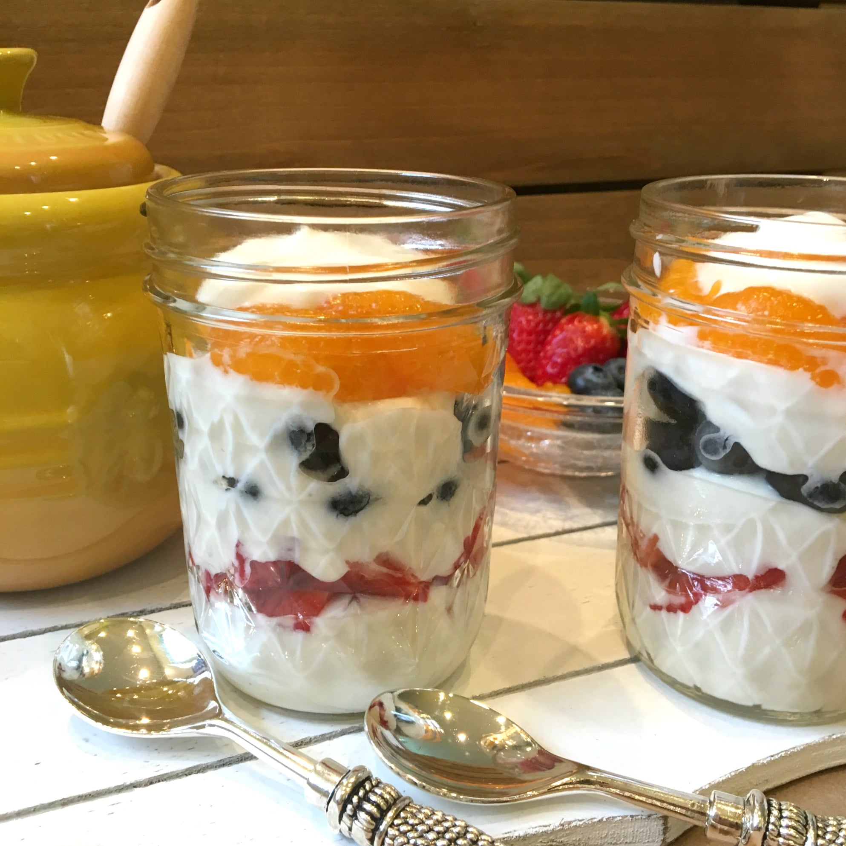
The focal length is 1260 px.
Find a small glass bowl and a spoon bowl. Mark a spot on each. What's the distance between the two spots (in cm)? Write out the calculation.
Small glass bowl: at (562, 431), depth ≈ 36.7 cm
Spoon bowl: at (463, 749), depth ≈ 25.5 cm
Offset in the image plane ≈ 7.1 cm
Depth offset = 36.7 − 25.5 = 11.2 cm
Distance = √(offset in the image plane² + depth offset²) = √(7.1² + 11.2²) = 13.3 cm
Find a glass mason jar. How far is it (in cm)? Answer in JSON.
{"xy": [333, 420], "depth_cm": 24.0}
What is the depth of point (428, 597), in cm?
26.0
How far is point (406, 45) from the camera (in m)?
0.415
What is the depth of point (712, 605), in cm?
26.4
